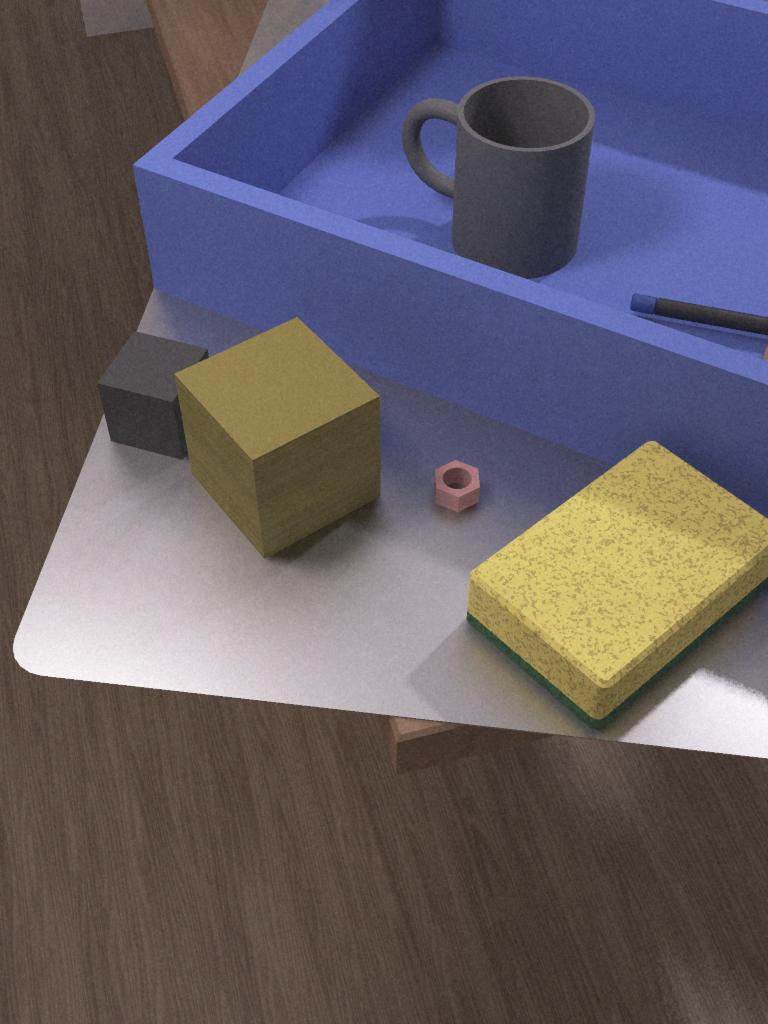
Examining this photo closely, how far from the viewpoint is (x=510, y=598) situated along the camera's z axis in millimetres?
486

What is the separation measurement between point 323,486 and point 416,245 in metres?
0.118

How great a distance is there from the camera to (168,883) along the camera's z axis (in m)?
1.197

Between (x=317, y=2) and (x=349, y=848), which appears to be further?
(x=349, y=848)

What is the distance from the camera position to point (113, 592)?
0.529 metres

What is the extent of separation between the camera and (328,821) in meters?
1.238

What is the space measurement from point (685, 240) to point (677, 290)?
1.70 inches

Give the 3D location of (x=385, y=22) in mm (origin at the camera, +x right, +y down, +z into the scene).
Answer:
(1, -289, 745)

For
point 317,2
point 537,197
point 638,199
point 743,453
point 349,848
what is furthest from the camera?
point 349,848

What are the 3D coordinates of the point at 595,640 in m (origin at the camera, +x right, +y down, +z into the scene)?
(0.079, 0.048, 0.473)

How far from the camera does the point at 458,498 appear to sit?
55.0 cm

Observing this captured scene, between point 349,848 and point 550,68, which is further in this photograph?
point 349,848

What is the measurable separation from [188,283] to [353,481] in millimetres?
166

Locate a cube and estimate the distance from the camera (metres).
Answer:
(147, 393), 0.554 metres

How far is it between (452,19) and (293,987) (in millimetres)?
818

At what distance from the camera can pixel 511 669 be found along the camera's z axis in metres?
0.503

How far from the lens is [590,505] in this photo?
517 millimetres

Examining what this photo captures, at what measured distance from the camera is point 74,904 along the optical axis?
3.883ft

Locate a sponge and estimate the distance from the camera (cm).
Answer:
(620, 581), 49.1 cm
